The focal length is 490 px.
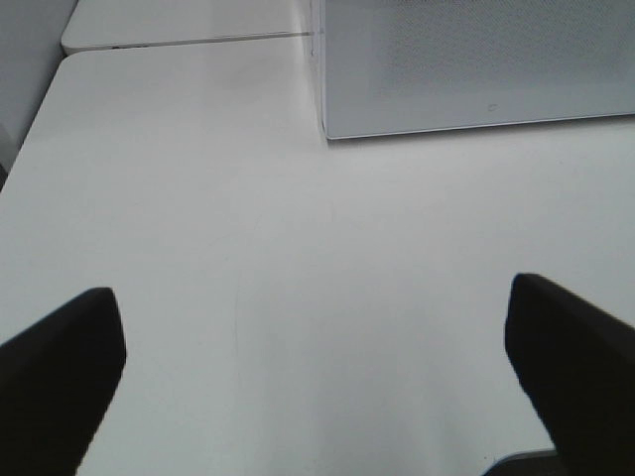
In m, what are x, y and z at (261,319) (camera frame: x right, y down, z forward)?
(-0.045, 0.087, 0.410)

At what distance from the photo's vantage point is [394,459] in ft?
1.10

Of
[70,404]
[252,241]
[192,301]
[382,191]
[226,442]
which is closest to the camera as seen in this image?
[70,404]

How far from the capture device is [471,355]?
383 mm

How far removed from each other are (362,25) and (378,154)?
0.492ft

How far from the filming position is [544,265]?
0.43m

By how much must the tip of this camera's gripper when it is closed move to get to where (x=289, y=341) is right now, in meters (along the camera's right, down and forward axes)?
(-0.021, 0.070, 0.275)

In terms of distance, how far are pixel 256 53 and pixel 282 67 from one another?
5.5 centimetres

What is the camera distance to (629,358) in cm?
8.0

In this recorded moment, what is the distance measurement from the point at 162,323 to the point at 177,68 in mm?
391

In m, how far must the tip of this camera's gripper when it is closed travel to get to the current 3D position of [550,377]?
0.05

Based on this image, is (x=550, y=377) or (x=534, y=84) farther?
(x=534, y=84)

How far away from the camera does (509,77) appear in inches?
19.41

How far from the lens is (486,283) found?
0.42 m

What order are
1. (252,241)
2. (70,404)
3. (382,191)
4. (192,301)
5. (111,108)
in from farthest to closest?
(111,108) → (382,191) → (252,241) → (192,301) → (70,404)

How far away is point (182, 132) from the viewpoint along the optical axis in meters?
0.58

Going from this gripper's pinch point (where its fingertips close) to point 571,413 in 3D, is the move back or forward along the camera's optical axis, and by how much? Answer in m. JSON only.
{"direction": "back", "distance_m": 0.025}

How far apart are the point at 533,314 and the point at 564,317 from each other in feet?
0.04

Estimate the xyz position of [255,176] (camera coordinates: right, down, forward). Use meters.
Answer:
(-0.065, -0.043, 0.523)

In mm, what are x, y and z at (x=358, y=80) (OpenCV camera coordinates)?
(42, -131, 475)

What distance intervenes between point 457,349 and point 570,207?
19.7cm

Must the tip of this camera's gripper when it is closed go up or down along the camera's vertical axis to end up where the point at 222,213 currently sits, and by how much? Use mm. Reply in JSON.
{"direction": "up", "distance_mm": 34}

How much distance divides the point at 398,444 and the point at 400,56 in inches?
12.92

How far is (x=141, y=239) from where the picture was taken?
47.2 centimetres

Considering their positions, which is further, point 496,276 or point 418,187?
point 418,187

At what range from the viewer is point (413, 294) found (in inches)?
16.53
